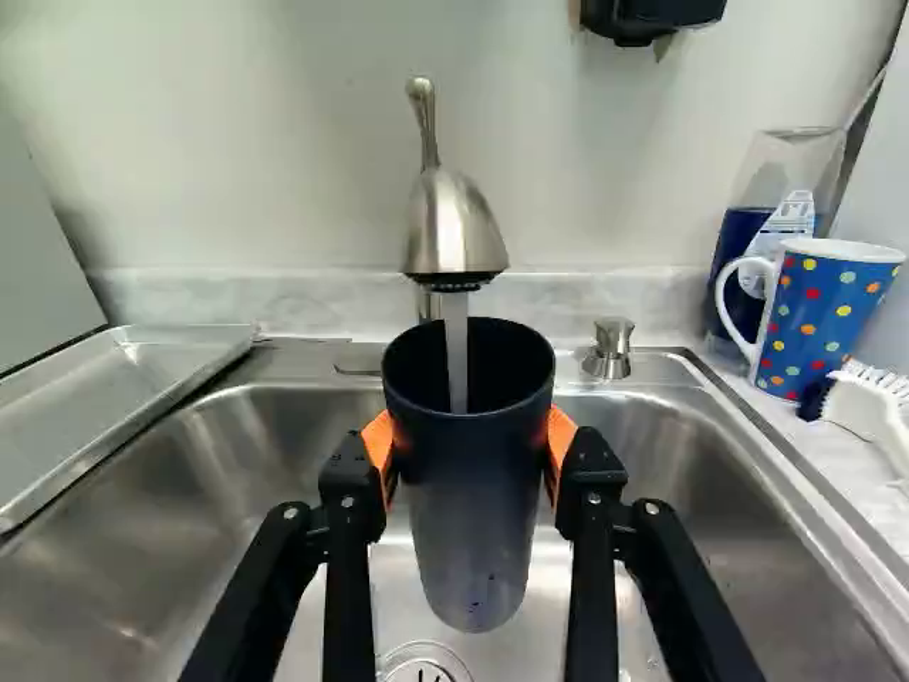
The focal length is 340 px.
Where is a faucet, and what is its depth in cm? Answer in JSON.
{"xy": [607, 361], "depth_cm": 37.6}
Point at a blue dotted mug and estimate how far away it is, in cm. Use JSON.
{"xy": [828, 284], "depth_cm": 27.2}
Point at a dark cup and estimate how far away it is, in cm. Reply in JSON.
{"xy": [472, 590], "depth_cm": 15.8}
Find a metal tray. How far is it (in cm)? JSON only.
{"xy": [80, 404], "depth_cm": 33.9}
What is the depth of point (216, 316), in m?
0.483
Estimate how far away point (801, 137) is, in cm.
33.8
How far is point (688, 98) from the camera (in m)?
0.360
